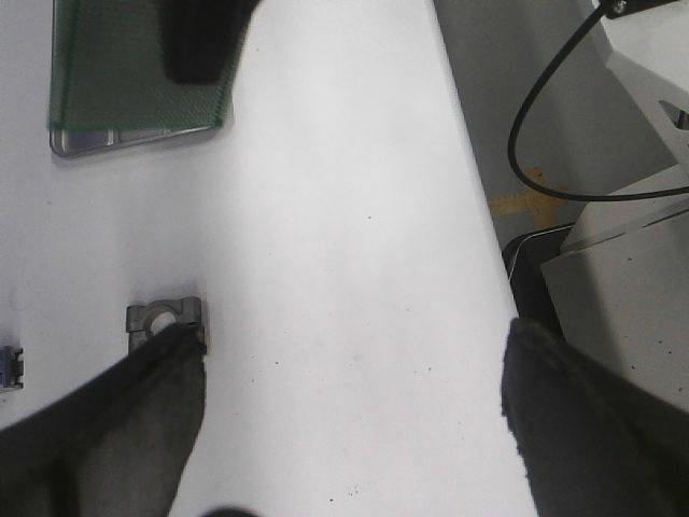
Operator: Would the spot at pixel [573, 170] be farther from the viewpoint than the spot at pixel [424, 54]?
Robot: yes
Operator: Give the depth of the spot at pixel [314, 78] relative to the camera. Report lengths in millimeters.
Robot: 424mm
Operator: how far is the spot at pixel [154, 93] from the spot at pixel [424, 54] in real life
Report lengths in millimeters.
Robot: 257mm
Operator: Say the depth of the spot at pixel [231, 307]. Report lengths in millimeters.
Robot: 378mm
Operator: Estimate the distance between the camera and the spot at pixel [154, 93]. Report lengths in millimeters.
Robot: 217mm
Operator: Between the spot at pixel [140, 421] and the spot at pixel [60, 389], which is nearer the lens?
Robot: the spot at pixel [140, 421]
